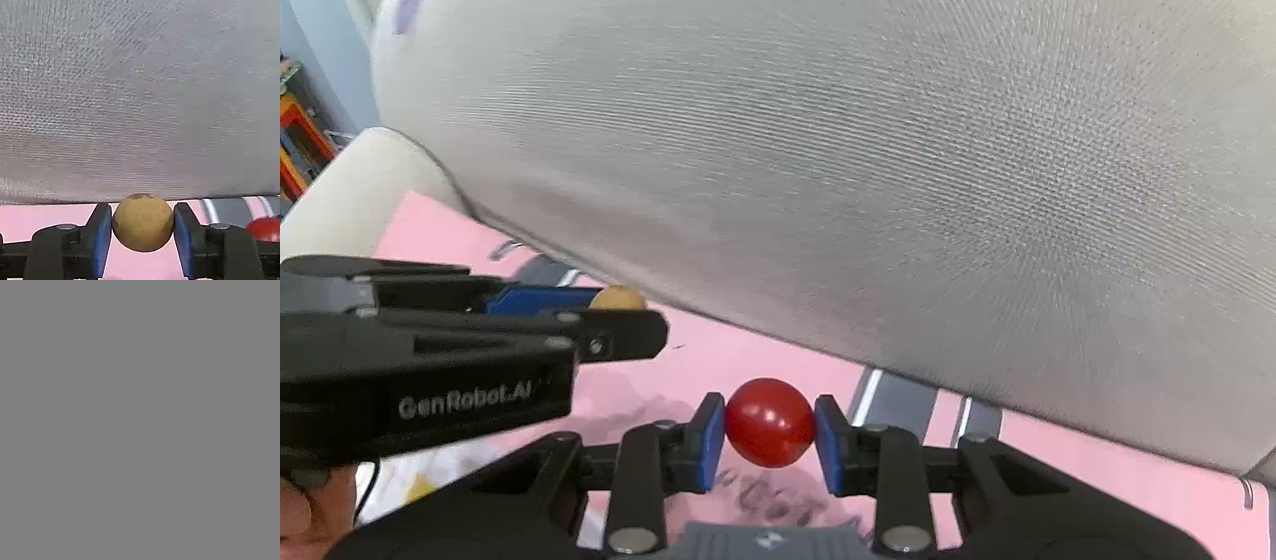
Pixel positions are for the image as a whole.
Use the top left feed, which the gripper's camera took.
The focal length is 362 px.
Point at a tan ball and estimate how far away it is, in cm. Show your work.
Location: (143, 223)
Edge pixels: (142, 194), (142, 252)
Size in pixels = 252 - 194 = 58 px
True size: about 2.3 cm
Distance from the camera = focal length * true size / size in pixels = 362 * 2.3 / 58 = 14.4 cm
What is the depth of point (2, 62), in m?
0.170
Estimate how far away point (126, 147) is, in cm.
21.6
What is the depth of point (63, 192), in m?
0.226
